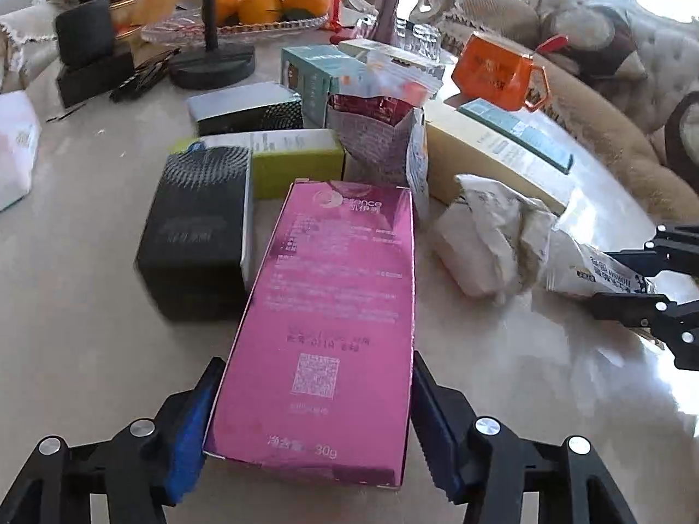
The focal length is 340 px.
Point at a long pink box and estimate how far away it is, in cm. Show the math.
Position in the image: (336, 277)
Edges: (242, 319), (413, 340)
Apparent span = sqrt((413 - 242)^2 + (340 - 319)^2) = 172 px
Actual span: about 5.7 cm
Depth = focal length * actual span / apparent span = 340 * 5.7 / 172 = 11.3 cm
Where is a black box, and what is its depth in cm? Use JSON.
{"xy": [194, 238], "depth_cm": 11.1}
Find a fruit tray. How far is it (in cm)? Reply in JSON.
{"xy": [259, 15], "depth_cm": 36.5}
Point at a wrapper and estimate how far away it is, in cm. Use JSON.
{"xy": [582, 271], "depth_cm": 14.3}
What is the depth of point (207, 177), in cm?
13.2
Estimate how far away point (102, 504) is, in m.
0.087
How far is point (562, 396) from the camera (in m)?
0.123
